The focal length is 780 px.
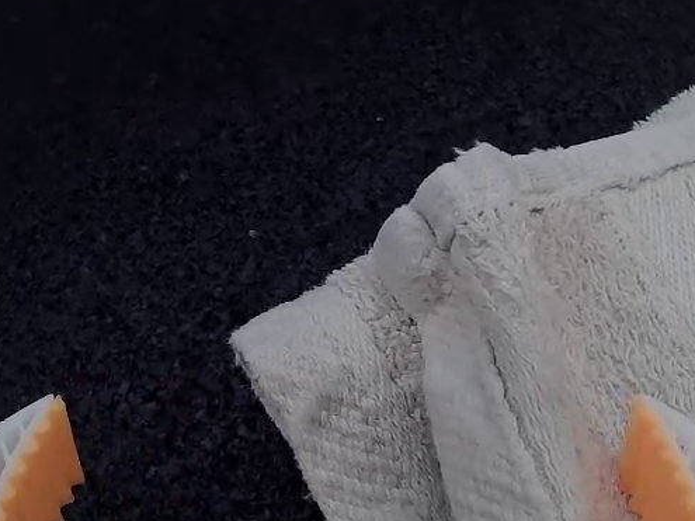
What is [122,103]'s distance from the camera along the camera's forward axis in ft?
0.584

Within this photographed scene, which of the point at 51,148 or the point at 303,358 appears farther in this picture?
the point at 51,148

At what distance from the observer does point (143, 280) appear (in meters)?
0.152

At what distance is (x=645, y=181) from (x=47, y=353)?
12.6 cm

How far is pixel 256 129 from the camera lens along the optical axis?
17.0 centimetres

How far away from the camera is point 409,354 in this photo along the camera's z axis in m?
0.125

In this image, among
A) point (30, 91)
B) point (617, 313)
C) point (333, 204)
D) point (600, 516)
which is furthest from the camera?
point (30, 91)

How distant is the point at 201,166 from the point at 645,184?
0.310ft

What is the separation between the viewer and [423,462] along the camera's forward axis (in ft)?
0.389

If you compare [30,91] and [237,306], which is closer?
[237,306]

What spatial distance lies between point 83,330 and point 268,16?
0.094m

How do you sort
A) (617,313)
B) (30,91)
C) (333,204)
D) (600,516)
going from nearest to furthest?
(600,516) < (617,313) < (333,204) < (30,91)

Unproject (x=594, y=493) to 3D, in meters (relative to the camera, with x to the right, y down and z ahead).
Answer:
(0.039, 0.037, 0.113)

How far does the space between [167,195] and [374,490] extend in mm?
81

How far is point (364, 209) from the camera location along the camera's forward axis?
0.158m

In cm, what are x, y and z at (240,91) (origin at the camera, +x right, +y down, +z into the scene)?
(-2.5, -4.0, 17.7)

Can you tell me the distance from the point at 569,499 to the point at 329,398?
40 mm

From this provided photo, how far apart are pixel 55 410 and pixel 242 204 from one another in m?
0.065

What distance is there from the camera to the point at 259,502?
129mm

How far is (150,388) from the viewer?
5.53 inches

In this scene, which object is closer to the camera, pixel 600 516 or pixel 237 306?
pixel 600 516

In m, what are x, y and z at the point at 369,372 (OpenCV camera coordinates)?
(0.004, 0.018, 0.121)

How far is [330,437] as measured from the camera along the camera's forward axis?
0.380 feet
